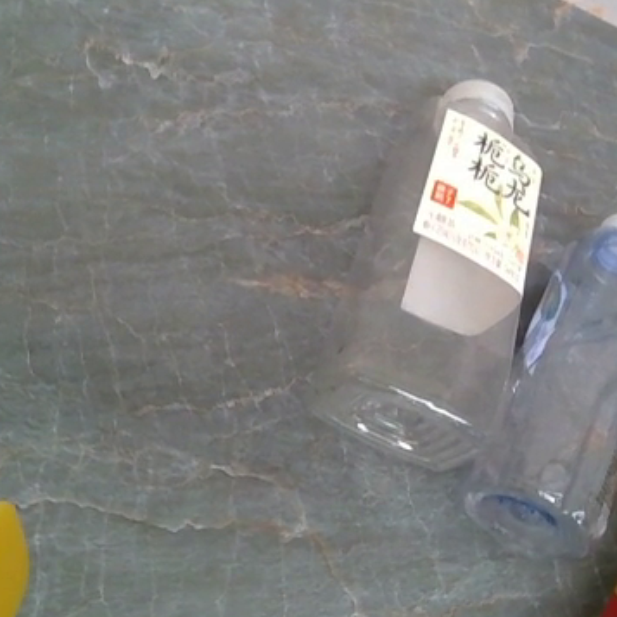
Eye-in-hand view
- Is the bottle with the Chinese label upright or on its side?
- It is lying on its side.
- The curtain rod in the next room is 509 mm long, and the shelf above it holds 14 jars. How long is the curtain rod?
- 509 mm
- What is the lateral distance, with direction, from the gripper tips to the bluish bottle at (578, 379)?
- 87mm to the right
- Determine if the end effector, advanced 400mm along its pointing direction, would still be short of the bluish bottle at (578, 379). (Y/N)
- N
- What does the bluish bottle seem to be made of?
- clear plastic
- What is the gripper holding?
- nothing visible
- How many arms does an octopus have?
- eight
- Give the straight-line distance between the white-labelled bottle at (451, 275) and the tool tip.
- Approximately 183mm
